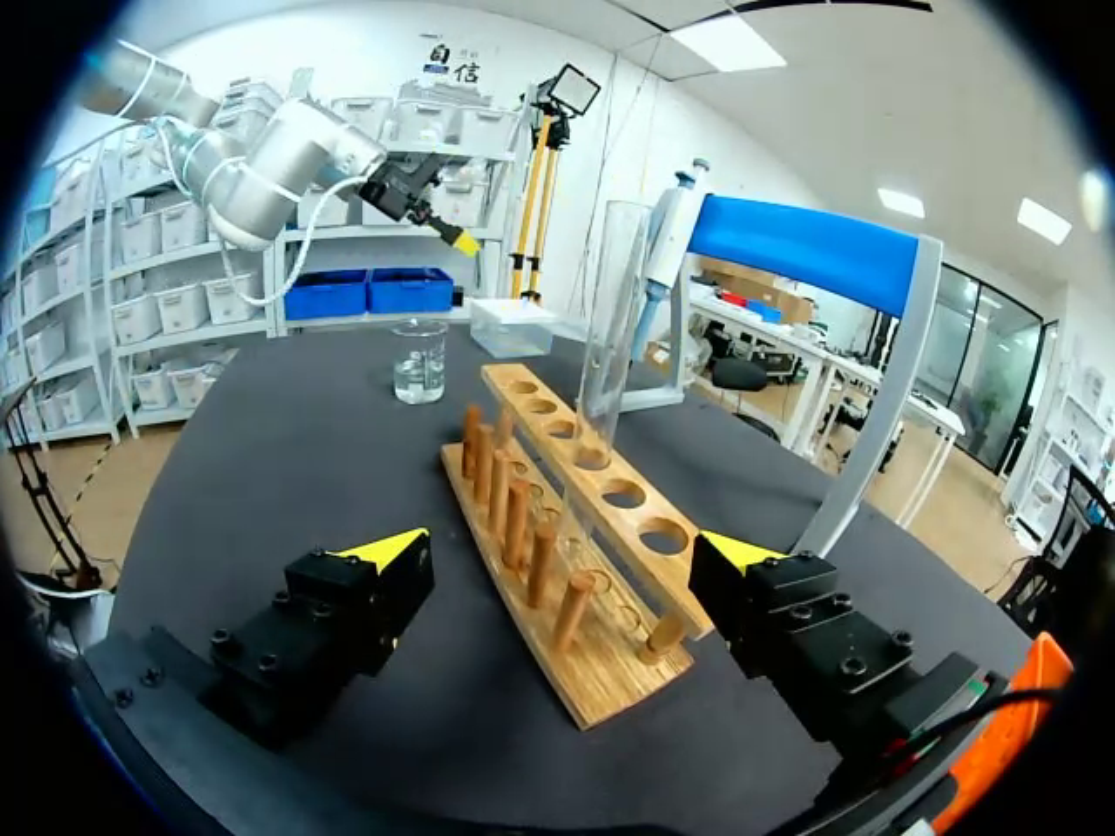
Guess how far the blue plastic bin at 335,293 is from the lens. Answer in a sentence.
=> The blue plastic bin at 335,293 sits about 137.0 cm away.
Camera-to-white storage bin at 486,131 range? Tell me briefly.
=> Maybe 140.1 cm.
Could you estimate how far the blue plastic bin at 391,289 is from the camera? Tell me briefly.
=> Approximately 149.4 cm.
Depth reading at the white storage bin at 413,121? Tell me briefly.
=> 122.9 cm.
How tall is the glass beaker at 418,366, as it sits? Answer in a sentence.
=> I'd say 8.0 cm.
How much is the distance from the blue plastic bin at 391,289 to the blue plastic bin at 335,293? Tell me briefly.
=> Best guess: 27.0 cm.
